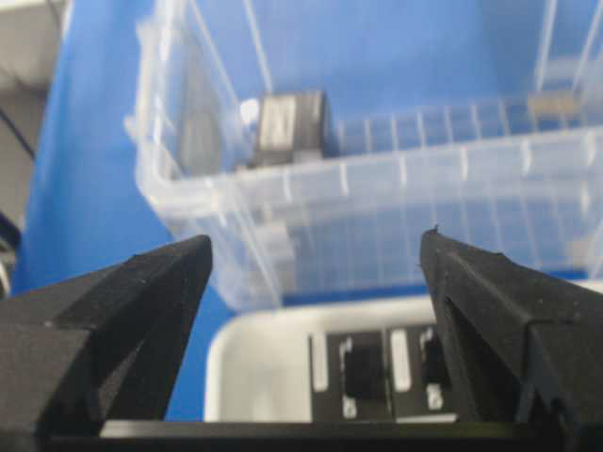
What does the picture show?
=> A blurry view past two black gripper fingers of a clear plastic bin on a blue surface, with a white and black object in front of it.
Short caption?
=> Clear plastic bin between gripper fingers
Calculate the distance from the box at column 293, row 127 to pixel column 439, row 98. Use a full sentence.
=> The estimated distance from pixel column 439, row 98 to the box at column 293, row 127 is 13.6 cm.
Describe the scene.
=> Two dark gripper fingers reach in from the bottom corners of a blurry view. Between and beyond them is a clear plastic bin with a small dark item in it, on a blue surface. In front of the bin is a whitish object with a black section and pale strips.
